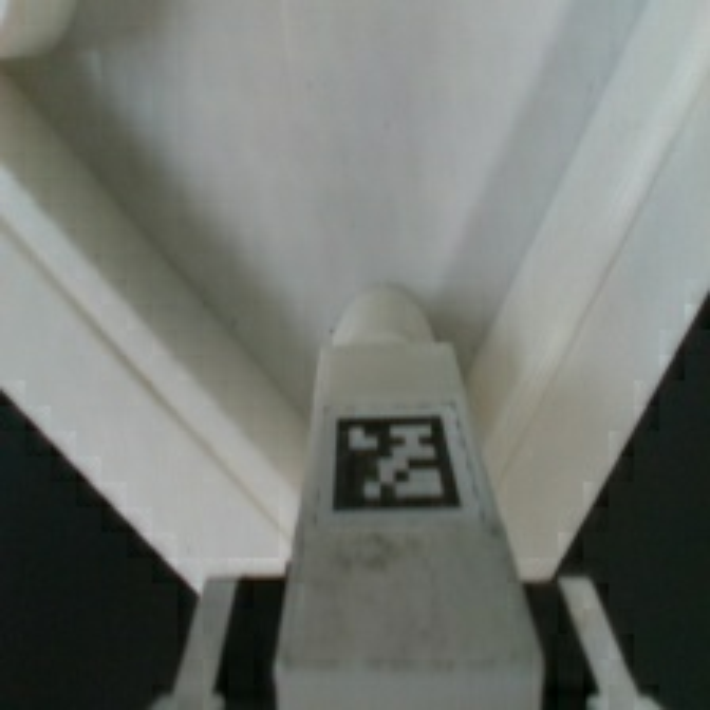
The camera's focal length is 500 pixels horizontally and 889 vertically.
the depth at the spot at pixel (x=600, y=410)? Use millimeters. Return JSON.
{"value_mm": 119}
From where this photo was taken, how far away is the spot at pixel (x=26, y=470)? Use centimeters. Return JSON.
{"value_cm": 15.3}
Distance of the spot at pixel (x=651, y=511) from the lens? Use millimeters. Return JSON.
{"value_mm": 155}
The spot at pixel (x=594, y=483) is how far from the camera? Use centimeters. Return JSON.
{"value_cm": 12.3}
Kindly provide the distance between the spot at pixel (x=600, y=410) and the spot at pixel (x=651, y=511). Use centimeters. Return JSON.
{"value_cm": 5.2}
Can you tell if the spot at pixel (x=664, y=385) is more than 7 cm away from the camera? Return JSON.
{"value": true}
